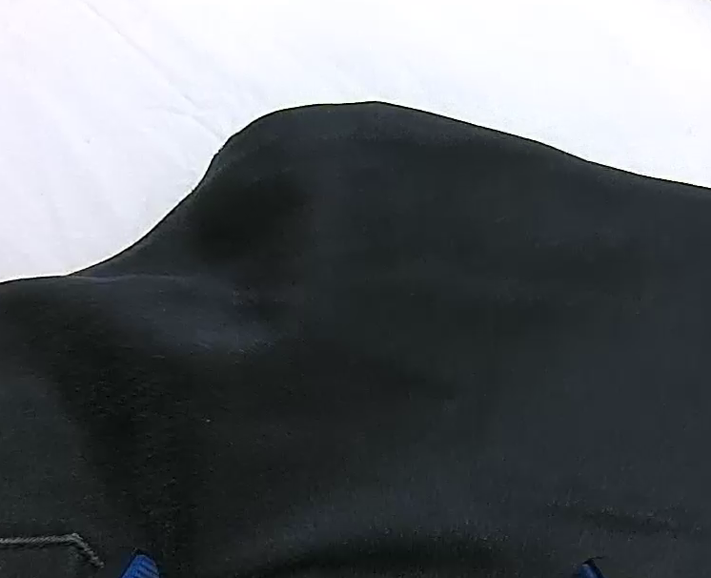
camera to the spot at pixel (355,359) distance pls
Answer:
It's 13.0 cm away.
I'm trying to figure out how much farther back the spot at pixel (484,224) is than the spot at pixel (112,423). Any idea?
Answer:
It's 4.6 cm farther away.
Who's farther from the camera here, the spot at pixel (186,224) or the spot at pixel (335,492)?
Answer:
That's the spot at pixel (186,224).
Which is closer to the camera if you compare the spot at pixel (68,521) and the spot at pixel (518,321)?
Answer:
The nearer one is the spot at pixel (68,521).
Can you estimate how far the spot at pixel (355,359) is from the spot at pixel (68,521)?
Answer:
They're about 7.1 cm apart.
